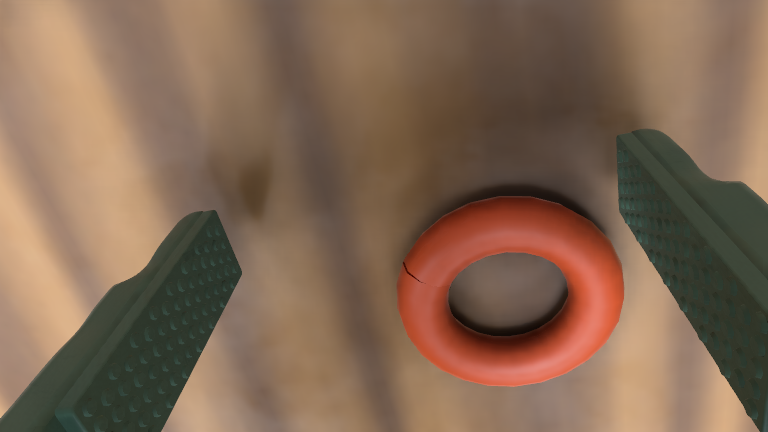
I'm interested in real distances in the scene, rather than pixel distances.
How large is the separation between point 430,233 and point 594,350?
0.206 ft

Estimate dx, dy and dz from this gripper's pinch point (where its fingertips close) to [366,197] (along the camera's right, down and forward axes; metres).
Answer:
(-0.013, -0.004, 0.015)

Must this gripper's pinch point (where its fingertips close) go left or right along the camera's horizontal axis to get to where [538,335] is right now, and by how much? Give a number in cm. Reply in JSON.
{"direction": "right", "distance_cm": 4.1}

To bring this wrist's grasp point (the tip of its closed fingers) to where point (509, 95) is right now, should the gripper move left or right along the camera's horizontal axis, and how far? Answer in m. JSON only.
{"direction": "right", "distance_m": 0.026}

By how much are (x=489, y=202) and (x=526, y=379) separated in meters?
0.06

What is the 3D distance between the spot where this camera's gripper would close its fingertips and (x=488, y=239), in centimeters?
2.2

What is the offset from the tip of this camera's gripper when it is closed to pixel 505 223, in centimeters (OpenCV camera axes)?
(2.5, 0.3, 0.1)

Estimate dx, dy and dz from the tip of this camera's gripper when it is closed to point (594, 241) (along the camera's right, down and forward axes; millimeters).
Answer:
(50, 8, 3)

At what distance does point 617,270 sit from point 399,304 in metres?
0.06

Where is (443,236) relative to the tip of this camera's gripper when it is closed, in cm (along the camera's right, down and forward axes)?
(0.9, 0.7, 0.6)

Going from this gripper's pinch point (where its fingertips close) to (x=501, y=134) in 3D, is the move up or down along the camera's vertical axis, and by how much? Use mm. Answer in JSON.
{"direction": "up", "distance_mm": 21}

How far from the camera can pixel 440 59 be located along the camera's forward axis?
14.1 cm

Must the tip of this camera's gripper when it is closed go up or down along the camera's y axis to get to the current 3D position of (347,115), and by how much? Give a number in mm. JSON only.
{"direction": "up", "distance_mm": 26}

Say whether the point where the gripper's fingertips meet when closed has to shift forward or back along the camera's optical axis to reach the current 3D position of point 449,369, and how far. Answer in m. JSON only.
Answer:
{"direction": "forward", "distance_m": 0.026}

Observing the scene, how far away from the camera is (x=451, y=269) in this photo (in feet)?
0.51

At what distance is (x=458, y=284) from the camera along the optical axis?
0.17 metres

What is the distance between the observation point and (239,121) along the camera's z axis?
0.15 m

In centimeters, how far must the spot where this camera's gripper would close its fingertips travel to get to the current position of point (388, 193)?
1.6

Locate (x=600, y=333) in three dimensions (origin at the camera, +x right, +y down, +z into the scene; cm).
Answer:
(6.4, 3.5, 16.1)

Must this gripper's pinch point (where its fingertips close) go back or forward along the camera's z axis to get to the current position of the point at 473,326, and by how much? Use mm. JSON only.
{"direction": "forward", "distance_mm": 36}
